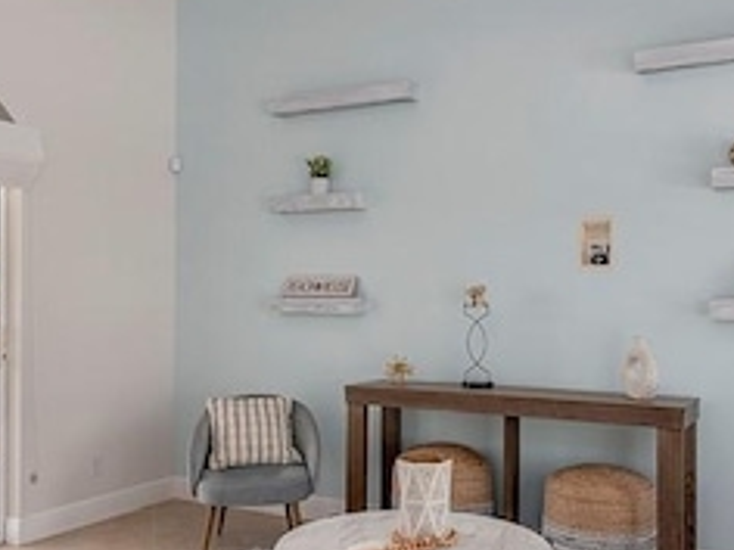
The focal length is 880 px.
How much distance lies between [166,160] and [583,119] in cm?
260

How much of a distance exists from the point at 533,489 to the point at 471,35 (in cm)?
231

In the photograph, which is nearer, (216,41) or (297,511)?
(297,511)

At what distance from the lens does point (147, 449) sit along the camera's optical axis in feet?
17.4

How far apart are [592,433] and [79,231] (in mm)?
2927

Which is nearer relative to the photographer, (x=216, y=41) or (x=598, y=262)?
(x=598, y=262)

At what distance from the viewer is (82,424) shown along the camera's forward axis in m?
4.88

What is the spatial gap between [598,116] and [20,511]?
350 cm

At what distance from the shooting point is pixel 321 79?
5.03 meters

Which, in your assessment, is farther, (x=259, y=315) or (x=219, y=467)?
(x=259, y=315)

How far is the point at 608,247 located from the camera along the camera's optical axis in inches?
162

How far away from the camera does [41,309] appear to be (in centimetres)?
467

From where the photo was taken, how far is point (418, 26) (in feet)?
15.4

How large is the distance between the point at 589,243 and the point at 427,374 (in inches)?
43.0

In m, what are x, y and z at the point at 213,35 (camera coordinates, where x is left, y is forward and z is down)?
(0.91, 5.42, -1.43)

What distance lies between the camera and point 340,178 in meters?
4.93

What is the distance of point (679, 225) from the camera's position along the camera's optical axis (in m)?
3.94

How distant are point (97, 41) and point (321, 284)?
1.84m

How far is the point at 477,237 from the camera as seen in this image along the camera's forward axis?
448 cm

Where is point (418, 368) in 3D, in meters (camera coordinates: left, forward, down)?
(-0.28, 4.64, 0.50)

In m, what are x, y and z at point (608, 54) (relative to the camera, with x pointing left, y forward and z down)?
(-1.15, 4.15, -1.03)
